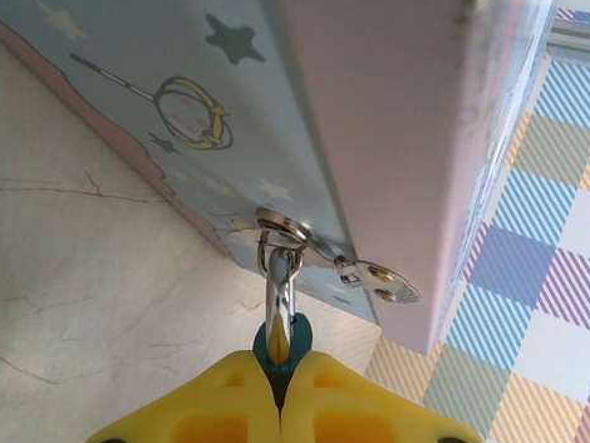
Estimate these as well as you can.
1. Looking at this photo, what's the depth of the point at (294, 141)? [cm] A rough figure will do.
7 centimetres
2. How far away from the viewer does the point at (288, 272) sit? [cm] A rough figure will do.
10 centimetres
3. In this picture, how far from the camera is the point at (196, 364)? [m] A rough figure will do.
0.19 metres
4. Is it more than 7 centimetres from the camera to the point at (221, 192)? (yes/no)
yes
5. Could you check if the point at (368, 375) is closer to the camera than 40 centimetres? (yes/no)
no
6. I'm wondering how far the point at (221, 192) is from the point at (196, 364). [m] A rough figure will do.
0.11 metres
